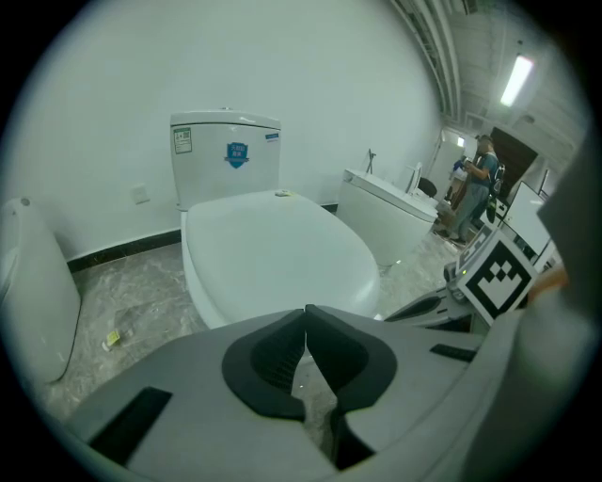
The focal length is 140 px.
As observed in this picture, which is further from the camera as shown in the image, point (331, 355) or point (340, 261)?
point (340, 261)

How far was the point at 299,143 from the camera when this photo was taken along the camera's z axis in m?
0.857

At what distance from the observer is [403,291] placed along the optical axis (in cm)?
78.9

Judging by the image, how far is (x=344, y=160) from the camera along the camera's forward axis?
1.183m

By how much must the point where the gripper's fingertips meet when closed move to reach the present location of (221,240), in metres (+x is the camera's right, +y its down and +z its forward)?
(-0.139, -0.052, 0.104)

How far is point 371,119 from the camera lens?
3.427 ft

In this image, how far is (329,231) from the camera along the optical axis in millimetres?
303

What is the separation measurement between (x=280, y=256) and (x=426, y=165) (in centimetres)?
467.9

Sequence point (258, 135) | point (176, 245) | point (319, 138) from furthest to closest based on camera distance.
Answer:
point (319, 138)
point (176, 245)
point (258, 135)

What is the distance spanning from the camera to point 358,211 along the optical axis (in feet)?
3.029

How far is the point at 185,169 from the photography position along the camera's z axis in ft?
0.976

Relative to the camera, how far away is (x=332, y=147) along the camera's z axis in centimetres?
102.5

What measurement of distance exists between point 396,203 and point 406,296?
1.925ft

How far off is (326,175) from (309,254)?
3.676ft

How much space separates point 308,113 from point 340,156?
0.485 metres

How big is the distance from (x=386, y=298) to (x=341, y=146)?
1.204 metres

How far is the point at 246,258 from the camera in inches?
7.87

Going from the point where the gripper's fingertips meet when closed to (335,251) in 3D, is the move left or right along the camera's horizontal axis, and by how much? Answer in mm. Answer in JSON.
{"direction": "right", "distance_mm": 53}

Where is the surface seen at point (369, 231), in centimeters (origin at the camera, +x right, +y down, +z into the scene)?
(45.2, -5.7, 90.8)

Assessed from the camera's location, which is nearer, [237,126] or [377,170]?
[237,126]

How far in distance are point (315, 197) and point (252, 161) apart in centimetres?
89.9

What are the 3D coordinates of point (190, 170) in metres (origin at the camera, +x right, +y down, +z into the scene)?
(-0.303, -0.187, 0.306)

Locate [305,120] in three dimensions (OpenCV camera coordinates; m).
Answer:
(0.020, -0.783, 0.771)

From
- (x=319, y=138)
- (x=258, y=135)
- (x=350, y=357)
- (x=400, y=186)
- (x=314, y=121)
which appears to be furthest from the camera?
(x=400, y=186)

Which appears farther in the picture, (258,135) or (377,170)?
(377,170)

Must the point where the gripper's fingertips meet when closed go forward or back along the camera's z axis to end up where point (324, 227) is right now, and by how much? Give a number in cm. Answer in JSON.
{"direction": "forward", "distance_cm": 19.9}

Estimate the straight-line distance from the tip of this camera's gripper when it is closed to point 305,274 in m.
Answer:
0.095
